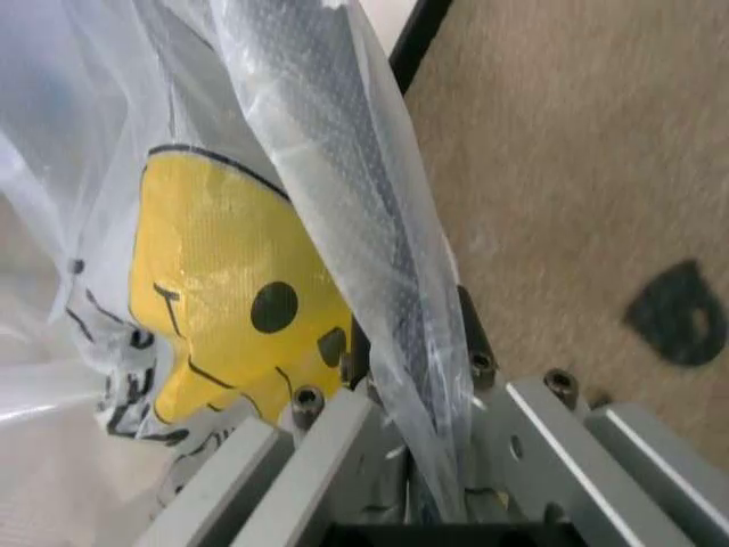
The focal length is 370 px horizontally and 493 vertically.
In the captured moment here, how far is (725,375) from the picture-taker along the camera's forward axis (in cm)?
29.3

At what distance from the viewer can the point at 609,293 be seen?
0.361 m

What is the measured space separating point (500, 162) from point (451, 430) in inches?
15.97

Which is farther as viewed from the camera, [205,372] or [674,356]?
[674,356]

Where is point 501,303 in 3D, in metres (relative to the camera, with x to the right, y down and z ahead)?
(0.163, 0.024, 0.426)

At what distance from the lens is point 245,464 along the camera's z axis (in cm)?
7.0

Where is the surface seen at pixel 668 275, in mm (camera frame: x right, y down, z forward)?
(279, 0, 332)

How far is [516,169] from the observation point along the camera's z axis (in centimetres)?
43.5

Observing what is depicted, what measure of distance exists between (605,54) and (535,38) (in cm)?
7.7

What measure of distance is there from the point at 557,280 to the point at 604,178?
0.091 metres

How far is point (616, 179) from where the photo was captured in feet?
1.219

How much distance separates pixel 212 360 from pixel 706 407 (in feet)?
1.234

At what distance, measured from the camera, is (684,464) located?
0.064 metres

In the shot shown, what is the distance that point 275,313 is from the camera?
0.132 m

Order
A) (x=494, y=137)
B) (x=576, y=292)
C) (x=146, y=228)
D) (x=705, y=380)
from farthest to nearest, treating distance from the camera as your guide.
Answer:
(x=494, y=137) > (x=576, y=292) > (x=705, y=380) > (x=146, y=228)

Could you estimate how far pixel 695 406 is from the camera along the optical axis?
30.0 cm

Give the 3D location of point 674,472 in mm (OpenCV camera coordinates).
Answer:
(54, 25, 63)

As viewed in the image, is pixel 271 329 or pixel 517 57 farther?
pixel 517 57

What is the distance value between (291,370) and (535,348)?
0.333 m

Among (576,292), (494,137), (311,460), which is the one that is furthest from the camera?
(494,137)

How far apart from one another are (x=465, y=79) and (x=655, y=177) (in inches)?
9.15

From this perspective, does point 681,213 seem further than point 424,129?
No

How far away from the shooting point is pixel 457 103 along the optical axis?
1.602 feet
